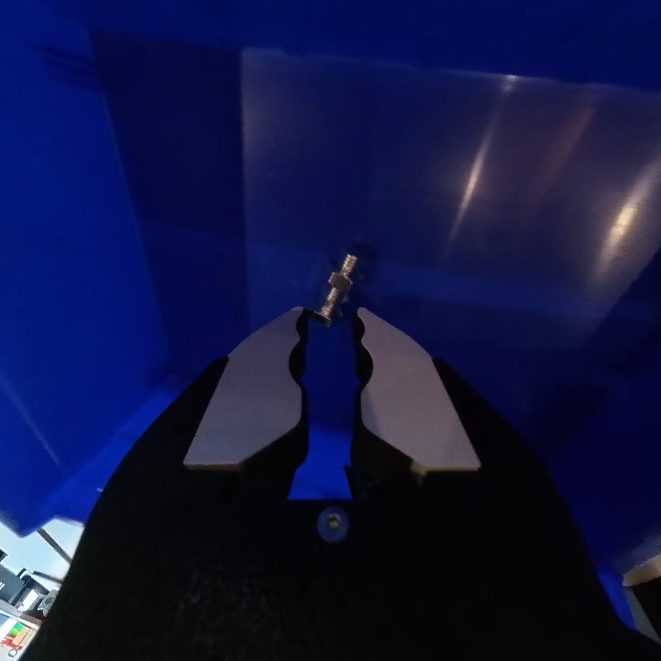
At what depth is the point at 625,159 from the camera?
0.097 meters

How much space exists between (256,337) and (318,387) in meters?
0.086

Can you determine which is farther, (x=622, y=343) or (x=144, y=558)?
(x=622, y=343)

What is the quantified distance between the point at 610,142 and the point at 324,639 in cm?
15.6

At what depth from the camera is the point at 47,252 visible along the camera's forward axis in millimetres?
112

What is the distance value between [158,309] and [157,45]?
0.402 ft

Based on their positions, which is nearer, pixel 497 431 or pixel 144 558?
pixel 144 558

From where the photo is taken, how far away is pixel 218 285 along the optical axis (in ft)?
0.508

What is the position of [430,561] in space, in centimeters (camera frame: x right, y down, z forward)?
(1.6, 3.8, 4.5)

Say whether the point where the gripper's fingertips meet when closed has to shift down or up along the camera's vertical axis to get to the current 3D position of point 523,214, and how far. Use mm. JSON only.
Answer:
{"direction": "up", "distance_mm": 37}

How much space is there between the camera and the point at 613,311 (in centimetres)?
12.4

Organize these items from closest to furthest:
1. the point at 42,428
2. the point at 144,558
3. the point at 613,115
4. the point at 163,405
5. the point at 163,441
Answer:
the point at 144,558 → the point at 163,441 → the point at 613,115 → the point at 42,428 → the point at 163,405

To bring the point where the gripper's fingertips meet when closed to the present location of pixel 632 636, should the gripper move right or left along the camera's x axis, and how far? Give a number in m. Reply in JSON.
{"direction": "right", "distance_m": 0.119}

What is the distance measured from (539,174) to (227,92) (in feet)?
0.405

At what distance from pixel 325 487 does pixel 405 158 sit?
170 mm

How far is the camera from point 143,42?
10.4 cm

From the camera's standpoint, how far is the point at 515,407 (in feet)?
0.531

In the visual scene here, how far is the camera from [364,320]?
0.115 metres

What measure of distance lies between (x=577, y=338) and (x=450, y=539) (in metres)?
0.134

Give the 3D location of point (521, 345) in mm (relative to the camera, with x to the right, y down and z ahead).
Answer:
(97, 7, 141)

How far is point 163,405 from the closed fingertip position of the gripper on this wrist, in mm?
134

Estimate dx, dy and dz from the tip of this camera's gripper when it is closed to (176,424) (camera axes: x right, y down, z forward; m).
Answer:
(-0.040, 0.033, -0.072)

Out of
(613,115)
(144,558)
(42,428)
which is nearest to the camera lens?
(144,558)

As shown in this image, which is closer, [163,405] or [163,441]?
[163,441]

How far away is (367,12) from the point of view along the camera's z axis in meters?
0.089

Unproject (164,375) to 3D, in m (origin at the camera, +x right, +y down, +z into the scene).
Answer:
(-0.115, 0.031, 0.192)

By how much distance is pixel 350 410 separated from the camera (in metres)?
0.187
